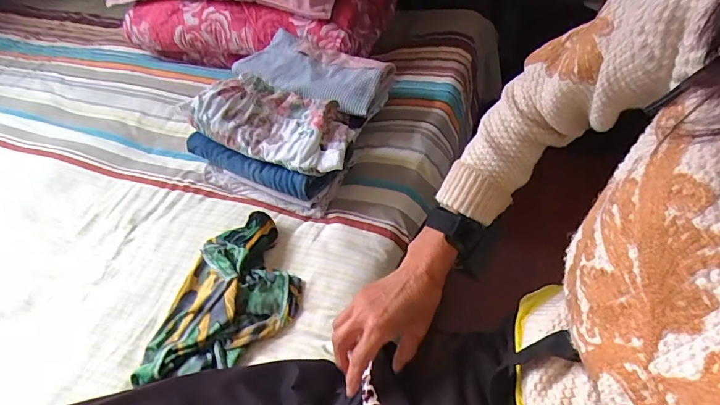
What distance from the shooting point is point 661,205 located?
0.208m

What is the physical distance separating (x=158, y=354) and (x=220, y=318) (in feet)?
0.281

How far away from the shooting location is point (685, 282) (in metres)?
0.202

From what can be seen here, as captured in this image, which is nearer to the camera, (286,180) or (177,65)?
(286,180)

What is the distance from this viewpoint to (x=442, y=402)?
17.29 inches

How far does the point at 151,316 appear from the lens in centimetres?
61.4

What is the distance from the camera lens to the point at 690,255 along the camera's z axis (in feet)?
0.650

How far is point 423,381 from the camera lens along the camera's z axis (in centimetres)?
46.4

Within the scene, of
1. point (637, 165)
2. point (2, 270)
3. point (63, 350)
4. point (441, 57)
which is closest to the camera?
point (637, 165)

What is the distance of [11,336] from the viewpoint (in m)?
0.593

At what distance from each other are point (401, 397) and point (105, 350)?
0.413 meters

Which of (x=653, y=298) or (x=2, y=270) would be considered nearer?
(x=653, y=298)

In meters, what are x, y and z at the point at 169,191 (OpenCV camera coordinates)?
(-0.336, -0.020, 0.754)

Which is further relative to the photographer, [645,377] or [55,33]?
[55,33]

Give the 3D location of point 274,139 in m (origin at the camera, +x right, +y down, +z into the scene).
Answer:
(-0.138, -0.102, 0.690)

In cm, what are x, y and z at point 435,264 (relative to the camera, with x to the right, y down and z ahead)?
(7.8, 6.4, 44.4)

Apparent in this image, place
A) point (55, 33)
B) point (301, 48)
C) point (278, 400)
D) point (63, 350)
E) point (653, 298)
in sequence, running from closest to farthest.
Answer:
point (653, 298)
point (278, 400)
point (63, 350)
point (301, 48)
point (55, 33)

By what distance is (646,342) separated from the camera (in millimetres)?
225

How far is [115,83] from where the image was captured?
0.963m

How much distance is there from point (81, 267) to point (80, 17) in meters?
0.878

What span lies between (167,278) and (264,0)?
0.593 meters

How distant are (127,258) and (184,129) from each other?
31.6 centimetres

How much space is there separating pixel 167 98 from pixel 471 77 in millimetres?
663
